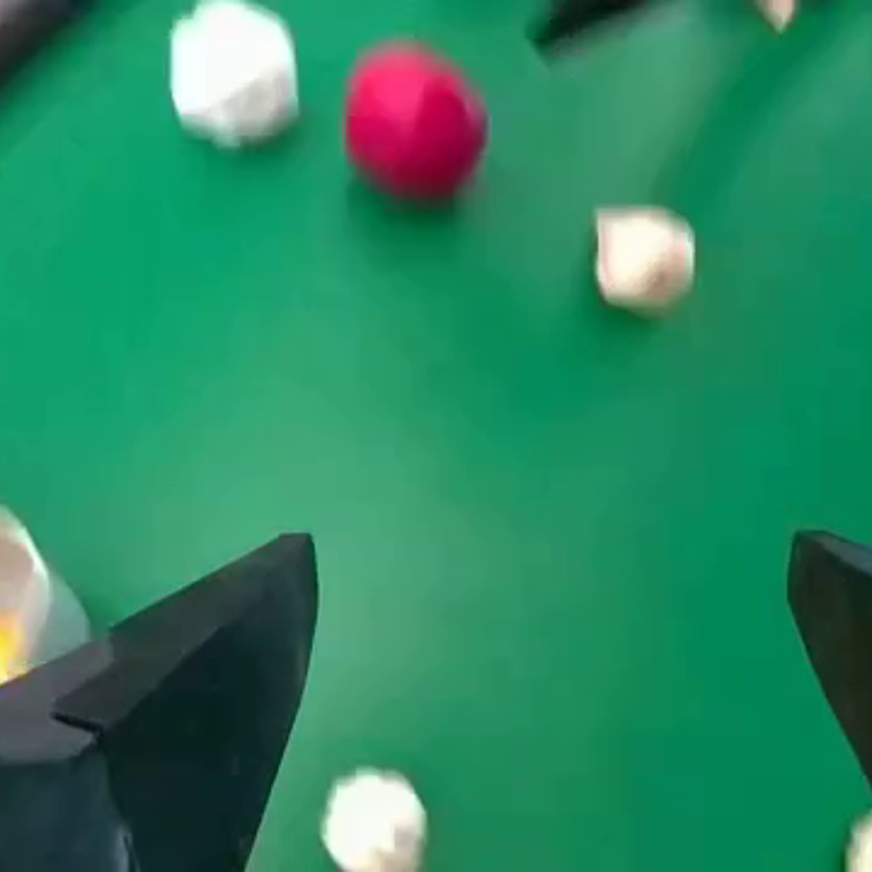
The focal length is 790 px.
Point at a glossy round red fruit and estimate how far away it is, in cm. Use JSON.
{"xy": [415, 119], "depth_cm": 35.2}
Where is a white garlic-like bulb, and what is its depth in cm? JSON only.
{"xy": [643, 233], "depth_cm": 37.1}
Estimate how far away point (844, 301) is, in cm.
42.6
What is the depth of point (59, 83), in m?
0.398
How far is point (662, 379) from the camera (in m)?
0.390
